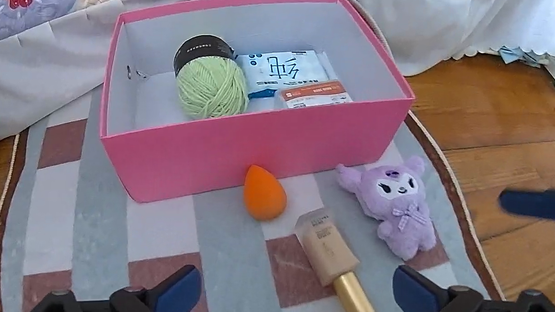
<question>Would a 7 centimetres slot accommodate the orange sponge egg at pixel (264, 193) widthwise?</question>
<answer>Yes.</answer>
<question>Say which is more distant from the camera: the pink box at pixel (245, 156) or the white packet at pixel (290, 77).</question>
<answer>The white packet.</answer>
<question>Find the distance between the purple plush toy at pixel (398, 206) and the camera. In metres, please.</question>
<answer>0.316 metres.</answer>
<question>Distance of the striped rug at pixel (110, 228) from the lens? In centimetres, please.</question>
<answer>29.8 centimetres.</answer>
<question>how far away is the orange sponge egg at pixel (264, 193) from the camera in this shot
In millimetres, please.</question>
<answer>304 millimetres.</answer>
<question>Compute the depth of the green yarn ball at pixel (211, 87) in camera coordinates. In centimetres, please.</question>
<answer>32.9 centimetres.</answer>
